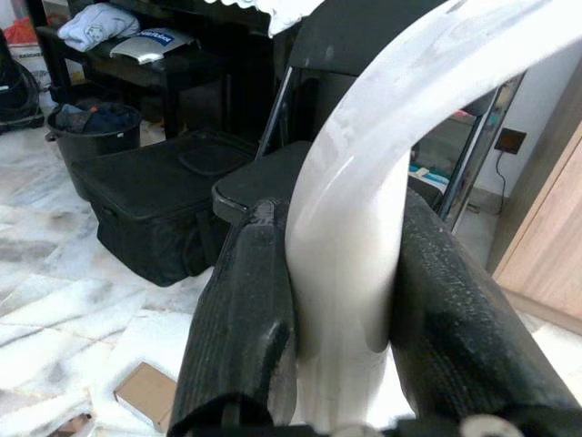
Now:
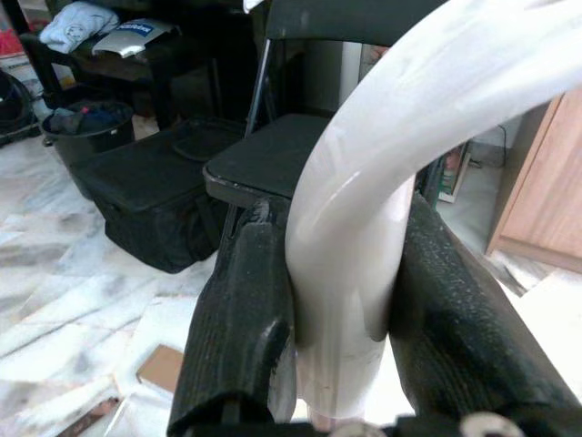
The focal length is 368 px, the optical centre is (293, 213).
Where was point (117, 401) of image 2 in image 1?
[90, 418]
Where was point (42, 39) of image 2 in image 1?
[60, 35]
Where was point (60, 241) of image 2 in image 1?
[49, 239]
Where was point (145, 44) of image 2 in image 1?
[164, 53]
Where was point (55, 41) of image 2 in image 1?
[73, 38]
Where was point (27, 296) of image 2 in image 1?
[7, 294]
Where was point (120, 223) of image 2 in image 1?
[114, 228]
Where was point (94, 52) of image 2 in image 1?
[111, 54]
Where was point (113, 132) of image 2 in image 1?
[119, 135]
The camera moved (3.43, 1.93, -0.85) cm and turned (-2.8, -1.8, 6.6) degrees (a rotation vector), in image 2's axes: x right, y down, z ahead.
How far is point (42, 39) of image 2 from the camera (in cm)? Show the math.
Match in image 1: (60, 35)
Lens distortion: small
With the camera's turn undone = (60, 35) rotated by (2.8, 1.8, -6.6) degrees = (51, 44)
Shift in x = 51 − 42 = 9 px, too small to triangulate
Estimated depth ≈ 120.0 cm
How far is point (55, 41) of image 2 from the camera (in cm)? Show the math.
Match in image 1: (73, 38)
Lens distortion: small
With the camera's turn undone = (73, 38) rotated by (2.8, 1.8, -6.6) degrees = (64, 45)
Shift in x = 64 − 55 = 9 px, too small to triangulate
Estimated depth ≈ 118.4 cm
